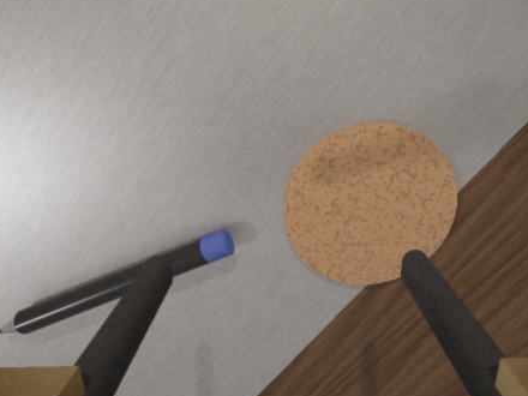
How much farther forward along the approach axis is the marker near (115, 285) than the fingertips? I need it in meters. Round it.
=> Around 0.05 m
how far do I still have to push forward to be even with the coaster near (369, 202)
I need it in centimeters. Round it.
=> Around 6 cm
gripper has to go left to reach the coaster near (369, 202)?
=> No
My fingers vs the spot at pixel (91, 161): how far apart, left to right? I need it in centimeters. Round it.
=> 10 cm to the left
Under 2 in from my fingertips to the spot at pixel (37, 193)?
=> No
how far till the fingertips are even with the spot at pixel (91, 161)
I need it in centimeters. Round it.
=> Around 6 cm
